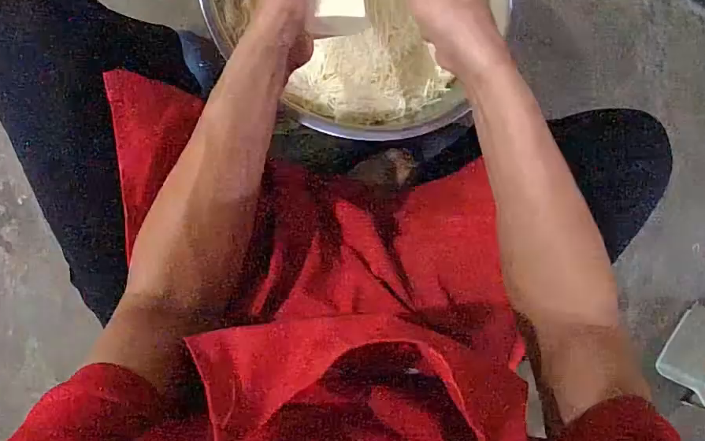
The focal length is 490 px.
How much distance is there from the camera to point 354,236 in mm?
501

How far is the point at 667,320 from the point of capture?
113.8 centimetres

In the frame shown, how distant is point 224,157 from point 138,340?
166mm

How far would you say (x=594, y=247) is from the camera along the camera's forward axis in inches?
14.34

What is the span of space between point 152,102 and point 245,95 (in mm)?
89

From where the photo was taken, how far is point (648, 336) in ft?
3.775

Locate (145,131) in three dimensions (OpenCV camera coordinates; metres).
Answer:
(-0.174, -0.074, 0.379)

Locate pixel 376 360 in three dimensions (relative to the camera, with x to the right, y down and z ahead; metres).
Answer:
(0.014, 0.073, 0.248)

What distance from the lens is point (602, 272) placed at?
0.358 m

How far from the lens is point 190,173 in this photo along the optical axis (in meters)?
0.378

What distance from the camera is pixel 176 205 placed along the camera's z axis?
371 millimetres

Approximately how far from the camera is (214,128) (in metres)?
0.383

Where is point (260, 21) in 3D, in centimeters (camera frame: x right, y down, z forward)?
(-7.6, -16.9, 38.3)

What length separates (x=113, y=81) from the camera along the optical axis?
36.4 cm
